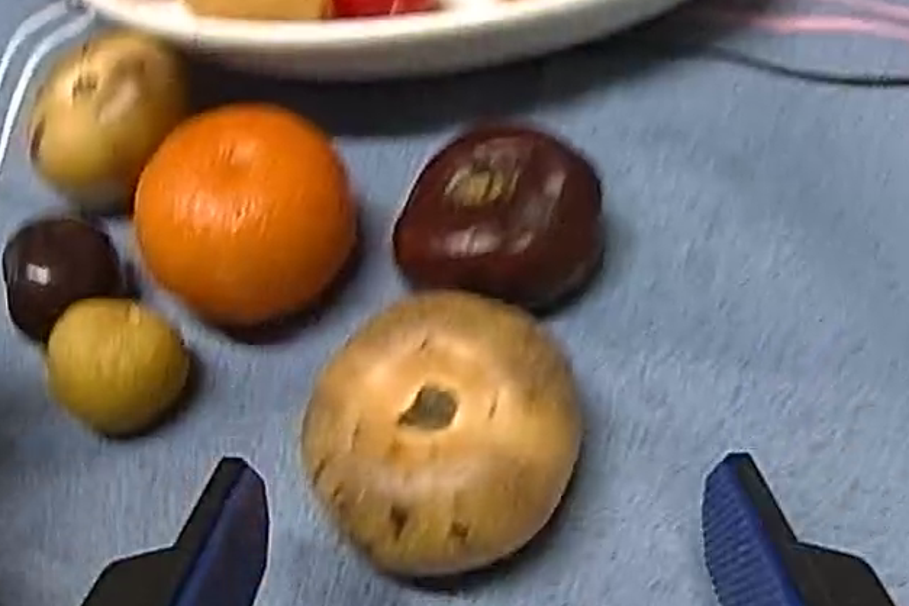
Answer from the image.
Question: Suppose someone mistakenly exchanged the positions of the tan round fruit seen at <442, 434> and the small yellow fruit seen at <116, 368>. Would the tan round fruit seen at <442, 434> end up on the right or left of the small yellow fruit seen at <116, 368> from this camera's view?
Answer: left

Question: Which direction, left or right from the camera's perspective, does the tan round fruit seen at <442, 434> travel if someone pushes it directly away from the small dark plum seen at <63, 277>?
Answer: right

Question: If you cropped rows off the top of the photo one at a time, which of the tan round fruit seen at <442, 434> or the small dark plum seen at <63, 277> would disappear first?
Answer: the small dark plum

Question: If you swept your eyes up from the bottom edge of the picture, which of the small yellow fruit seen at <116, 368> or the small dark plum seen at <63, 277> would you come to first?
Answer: the small yellow fruit

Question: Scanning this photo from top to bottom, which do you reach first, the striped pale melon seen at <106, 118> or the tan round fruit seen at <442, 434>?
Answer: the striped pale melon

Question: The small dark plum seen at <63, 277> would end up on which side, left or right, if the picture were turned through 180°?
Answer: right

